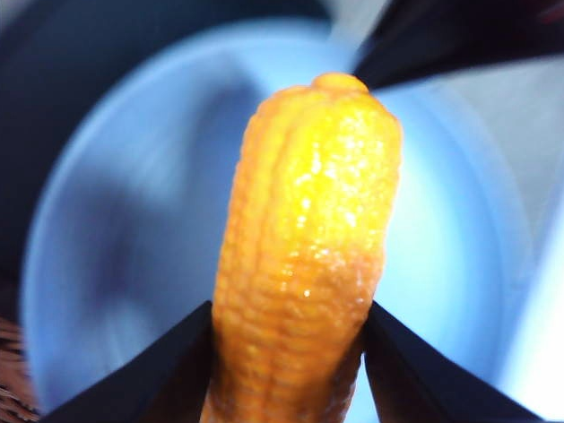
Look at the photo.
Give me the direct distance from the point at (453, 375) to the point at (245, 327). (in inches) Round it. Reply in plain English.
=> Around 2 inches.
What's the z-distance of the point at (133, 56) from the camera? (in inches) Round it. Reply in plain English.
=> Approximately 10 inches.
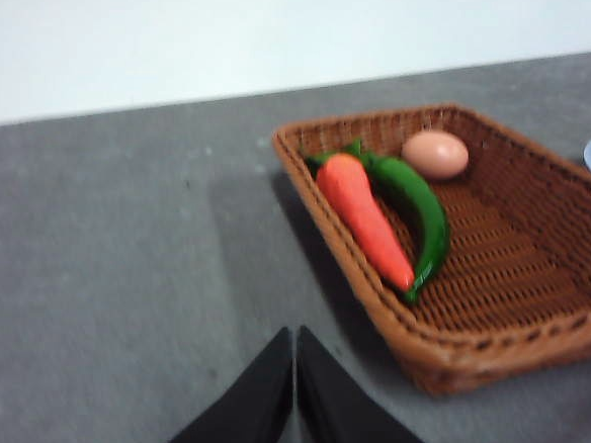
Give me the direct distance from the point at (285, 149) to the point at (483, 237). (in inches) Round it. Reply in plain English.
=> Around 7 inches.
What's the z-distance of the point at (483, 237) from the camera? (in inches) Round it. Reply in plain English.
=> Approximately 14 inches.
